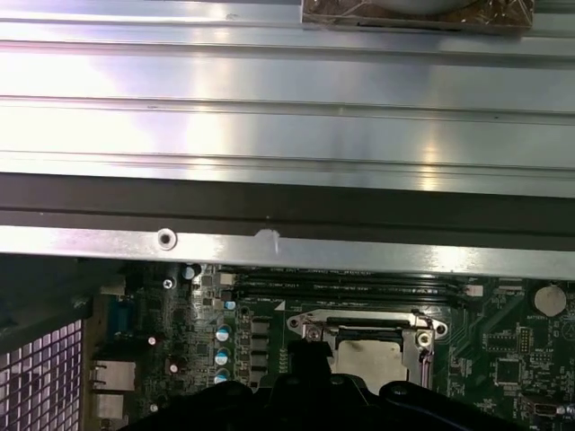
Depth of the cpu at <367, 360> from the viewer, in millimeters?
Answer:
223
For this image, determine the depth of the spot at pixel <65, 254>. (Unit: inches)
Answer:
3.2
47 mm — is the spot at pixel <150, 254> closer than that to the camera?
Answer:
no
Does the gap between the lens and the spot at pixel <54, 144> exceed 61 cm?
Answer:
no
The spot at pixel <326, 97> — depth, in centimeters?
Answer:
25.7
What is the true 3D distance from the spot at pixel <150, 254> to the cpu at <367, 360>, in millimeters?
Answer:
183
